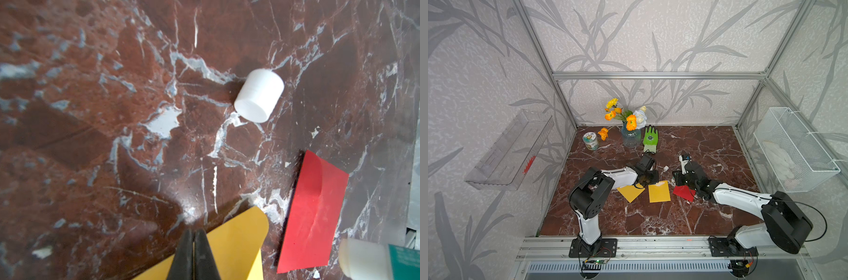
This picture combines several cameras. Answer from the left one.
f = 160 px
How big a vertical shift, in the tool frame, aims the gripper at the small white plastic cap at 259,96, in inches?
Answer: up by 2.7in
Estimate how far the small white plastic cap at 259,96 sits to the left or right of the gripper tips. I need it in inches.
Answer: right by 1.5in
how much further does the gripper need to advance to be level with the small white plastic cap at 259,96
I need it in inches.
Answer: about 1.4in
